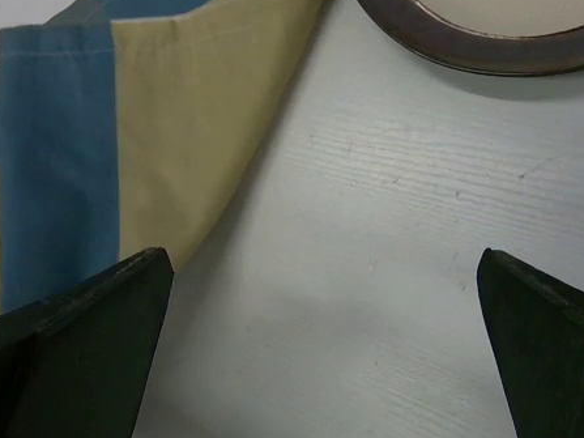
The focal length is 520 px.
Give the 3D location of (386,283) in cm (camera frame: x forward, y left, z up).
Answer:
(30.0, -5.5, -3.7)

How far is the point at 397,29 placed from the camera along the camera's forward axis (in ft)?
0.92

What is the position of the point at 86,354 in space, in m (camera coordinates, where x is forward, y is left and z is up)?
(0.103, 0.040, -0.026)

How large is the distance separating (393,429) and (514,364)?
19.2 centimetres

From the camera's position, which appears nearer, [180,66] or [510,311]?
[510,311]

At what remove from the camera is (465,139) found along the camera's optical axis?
28.5 centimetres

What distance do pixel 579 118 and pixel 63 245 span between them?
12.46 inches

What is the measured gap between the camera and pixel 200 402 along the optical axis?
0.35m

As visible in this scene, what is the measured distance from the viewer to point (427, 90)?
0.971 ft

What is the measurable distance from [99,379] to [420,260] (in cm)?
21.5

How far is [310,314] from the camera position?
12.53 inches

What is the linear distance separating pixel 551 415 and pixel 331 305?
0.22 meters

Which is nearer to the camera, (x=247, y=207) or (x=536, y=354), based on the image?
(x=536, y=354)

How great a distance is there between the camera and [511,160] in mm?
274

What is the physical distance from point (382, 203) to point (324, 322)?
8.0cm

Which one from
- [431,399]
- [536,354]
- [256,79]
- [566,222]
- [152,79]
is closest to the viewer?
[536,354]

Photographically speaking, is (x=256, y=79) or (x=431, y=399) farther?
(x=256, y=79)

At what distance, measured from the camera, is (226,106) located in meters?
0.32

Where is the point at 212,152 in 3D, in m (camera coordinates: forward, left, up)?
(0.327, 0.050, 0.042)

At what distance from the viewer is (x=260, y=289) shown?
0.33 metres

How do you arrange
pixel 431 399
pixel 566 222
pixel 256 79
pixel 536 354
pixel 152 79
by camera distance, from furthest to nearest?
pixel 152 79 > pixel 256 79 > pixel 431 399 > pixel 566 222 > pixel 536 354

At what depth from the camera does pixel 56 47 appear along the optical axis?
0.35 meters

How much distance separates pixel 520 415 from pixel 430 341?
0.17 m
